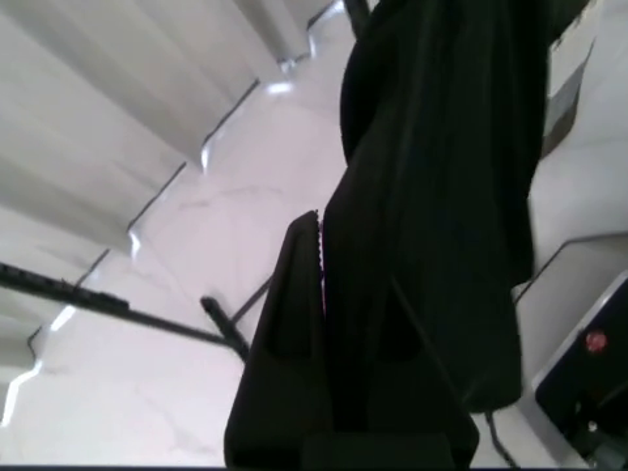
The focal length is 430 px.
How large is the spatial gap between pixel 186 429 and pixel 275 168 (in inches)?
32.60

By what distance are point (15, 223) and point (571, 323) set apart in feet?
4.64

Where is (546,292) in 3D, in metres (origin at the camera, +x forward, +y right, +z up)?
(0.737, 0.388, -0.096)

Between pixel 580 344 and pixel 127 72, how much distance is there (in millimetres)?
1283

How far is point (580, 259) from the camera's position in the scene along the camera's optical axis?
0.74 meters

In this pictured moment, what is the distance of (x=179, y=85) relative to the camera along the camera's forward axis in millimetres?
1362

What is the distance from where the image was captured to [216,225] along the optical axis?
4.578 feet

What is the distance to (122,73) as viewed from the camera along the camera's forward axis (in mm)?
1209

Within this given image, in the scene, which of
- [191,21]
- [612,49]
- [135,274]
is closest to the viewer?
[612,49]

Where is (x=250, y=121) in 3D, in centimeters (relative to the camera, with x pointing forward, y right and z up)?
(151.2, -22.8, 40.8)

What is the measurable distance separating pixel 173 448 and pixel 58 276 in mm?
748

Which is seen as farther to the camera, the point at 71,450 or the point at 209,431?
the point at 71,450

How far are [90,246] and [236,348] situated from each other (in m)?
0.71

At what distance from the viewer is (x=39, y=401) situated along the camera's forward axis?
1.40 meters

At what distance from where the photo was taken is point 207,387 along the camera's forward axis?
118.6cm

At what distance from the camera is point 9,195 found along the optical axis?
115.7 centimetres

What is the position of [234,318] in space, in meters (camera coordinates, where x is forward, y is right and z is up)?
(1.227, -0.231, -0.242)

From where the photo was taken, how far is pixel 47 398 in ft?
4.56

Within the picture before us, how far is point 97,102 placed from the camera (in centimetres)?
118.5

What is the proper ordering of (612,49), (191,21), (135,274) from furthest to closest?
(135,274) > (191,21) > (612,49)

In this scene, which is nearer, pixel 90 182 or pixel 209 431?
pixel 209 431

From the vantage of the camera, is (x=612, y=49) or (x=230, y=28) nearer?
(x=612, y=49)

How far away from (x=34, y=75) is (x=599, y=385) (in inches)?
54.04
